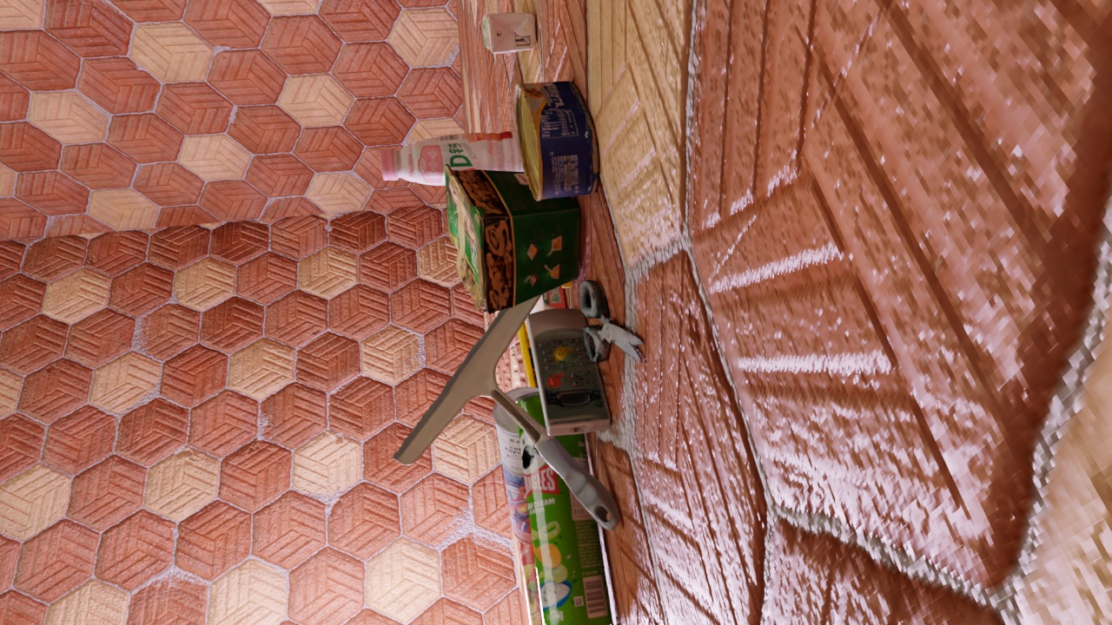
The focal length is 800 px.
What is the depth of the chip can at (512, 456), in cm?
95.5
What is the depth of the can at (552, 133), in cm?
67.4
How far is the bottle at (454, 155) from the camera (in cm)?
107.1
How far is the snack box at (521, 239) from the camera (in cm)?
75.5
